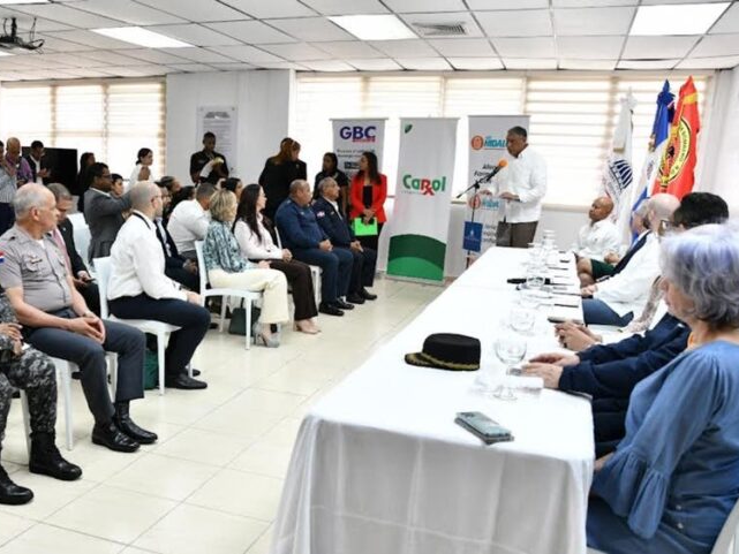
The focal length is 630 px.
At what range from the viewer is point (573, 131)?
7.43 m

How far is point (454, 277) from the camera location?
7.95 meters

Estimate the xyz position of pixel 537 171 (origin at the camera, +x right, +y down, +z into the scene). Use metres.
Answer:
(1.73, -1.09, 6.41)

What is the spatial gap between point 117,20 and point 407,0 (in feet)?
9.27

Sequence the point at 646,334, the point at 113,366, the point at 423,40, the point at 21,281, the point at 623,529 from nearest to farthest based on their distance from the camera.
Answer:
the point at 623,529 → the point at 646,334 → the point at 21,281 → the point at 113,366 → the point at 423,40

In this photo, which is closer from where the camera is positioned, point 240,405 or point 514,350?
point 514,350

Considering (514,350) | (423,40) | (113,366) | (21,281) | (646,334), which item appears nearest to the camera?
(514,350)

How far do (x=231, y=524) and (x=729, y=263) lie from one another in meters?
1.94

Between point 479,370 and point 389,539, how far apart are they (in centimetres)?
63

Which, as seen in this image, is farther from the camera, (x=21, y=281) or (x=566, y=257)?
(x=566, y=257)

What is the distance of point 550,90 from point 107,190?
203 inches

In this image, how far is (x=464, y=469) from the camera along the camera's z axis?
1.53 m

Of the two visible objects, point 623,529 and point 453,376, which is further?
point 453,376

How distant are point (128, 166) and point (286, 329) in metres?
6.03

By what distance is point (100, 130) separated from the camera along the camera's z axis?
32.9ft

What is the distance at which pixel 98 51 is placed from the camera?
7.34 metres

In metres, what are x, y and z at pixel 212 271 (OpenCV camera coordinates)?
(-1.14, -0.04, 4.57)

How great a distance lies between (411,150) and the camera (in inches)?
296

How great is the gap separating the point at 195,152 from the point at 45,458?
688cm

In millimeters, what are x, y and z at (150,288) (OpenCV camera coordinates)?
(-1192, 63, 3414)

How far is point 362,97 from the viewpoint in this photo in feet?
27.1

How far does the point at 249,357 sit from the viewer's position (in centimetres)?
450

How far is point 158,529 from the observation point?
234cm
